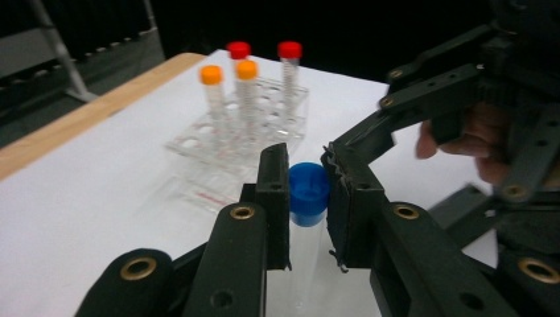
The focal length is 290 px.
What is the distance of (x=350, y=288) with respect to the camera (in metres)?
0.235

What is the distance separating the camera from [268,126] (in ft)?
0.936

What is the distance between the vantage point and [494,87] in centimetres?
14.1

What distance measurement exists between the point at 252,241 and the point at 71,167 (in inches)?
14.52

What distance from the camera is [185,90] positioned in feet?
1.557

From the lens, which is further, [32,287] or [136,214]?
[136,214]

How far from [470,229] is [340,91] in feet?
1.259

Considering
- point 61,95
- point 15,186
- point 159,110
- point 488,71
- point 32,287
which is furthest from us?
point 61,95

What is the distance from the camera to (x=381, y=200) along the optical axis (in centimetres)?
7.2

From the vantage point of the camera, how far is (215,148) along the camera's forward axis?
259 mm

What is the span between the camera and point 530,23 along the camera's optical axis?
130 millimetres

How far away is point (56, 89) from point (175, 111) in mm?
1740

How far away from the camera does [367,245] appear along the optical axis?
75 mm

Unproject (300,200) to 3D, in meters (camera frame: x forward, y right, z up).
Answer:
(0.089, 0.007, -0.013)

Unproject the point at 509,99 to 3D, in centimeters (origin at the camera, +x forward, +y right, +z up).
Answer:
(14.1, 11.5, 2.9)

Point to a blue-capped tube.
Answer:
[308, 193]

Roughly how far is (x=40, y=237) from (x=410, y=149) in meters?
0.413

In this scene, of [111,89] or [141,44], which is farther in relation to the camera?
[141,44]
